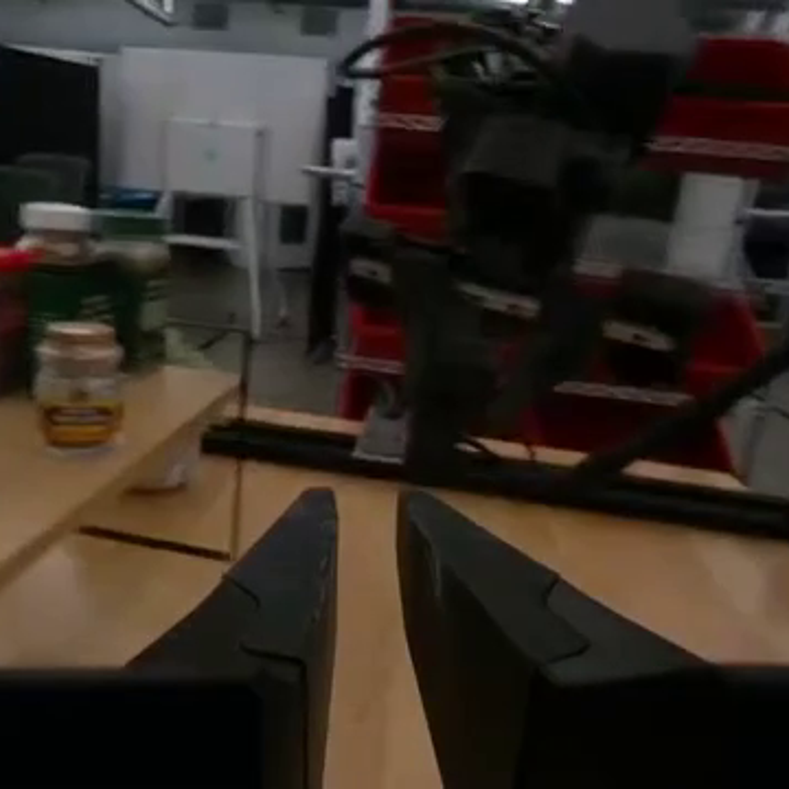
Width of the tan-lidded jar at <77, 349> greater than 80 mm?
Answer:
nope
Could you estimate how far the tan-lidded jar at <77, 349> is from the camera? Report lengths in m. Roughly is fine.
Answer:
Roughly 0.32 m.
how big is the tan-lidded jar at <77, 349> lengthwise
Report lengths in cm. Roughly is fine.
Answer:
That's around 6 cm.
